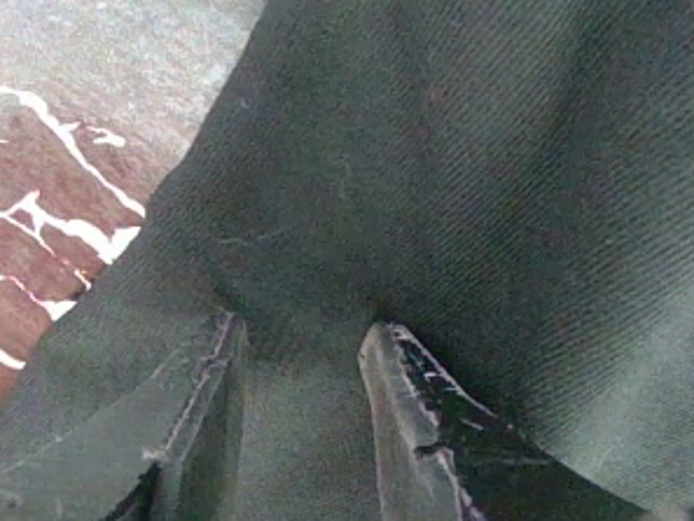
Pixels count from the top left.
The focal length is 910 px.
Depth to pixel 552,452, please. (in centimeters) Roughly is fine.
Maybe 15 centimeters.
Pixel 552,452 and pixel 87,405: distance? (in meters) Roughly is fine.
Just about 0.09 meters.
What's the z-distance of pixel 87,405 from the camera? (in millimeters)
Its depth is about 179 millimeters.
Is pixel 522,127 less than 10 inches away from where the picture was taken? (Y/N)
Y
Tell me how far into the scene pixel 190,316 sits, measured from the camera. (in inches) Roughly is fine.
The camera is 6 inches from pixel 190,316.
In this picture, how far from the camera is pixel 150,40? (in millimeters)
Its depth is about 129 millimeters.
